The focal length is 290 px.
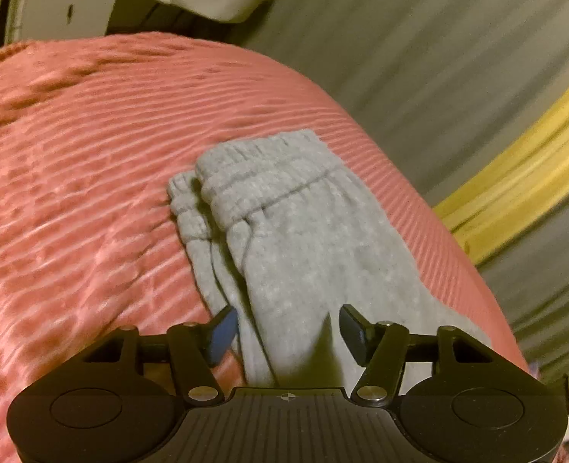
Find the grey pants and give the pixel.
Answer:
(287, 224)

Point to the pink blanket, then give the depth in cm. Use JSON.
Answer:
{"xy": [95, 180], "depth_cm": 14.3}

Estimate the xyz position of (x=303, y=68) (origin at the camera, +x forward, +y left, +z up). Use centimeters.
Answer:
(128.5, -9.2, 82.5)

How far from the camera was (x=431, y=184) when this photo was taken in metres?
1.143

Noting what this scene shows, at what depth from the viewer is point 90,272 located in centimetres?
11.8

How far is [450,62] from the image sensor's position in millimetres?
877

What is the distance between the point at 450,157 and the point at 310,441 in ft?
4.165

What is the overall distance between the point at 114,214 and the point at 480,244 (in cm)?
139.4

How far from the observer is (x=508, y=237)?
1002mm

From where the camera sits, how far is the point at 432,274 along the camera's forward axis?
27.0 cm

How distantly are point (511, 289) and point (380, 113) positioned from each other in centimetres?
105.1

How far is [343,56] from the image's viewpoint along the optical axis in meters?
1.142

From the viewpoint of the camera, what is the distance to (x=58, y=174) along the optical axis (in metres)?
0.128

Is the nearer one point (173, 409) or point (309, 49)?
point (173, 409)

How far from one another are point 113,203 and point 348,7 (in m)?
1.411

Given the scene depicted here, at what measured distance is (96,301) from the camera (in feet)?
0.365

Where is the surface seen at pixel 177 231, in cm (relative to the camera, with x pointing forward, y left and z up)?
(16.1, 6.3, 0.1)

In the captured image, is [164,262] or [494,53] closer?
[164,262]

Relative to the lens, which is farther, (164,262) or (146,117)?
(146,117)
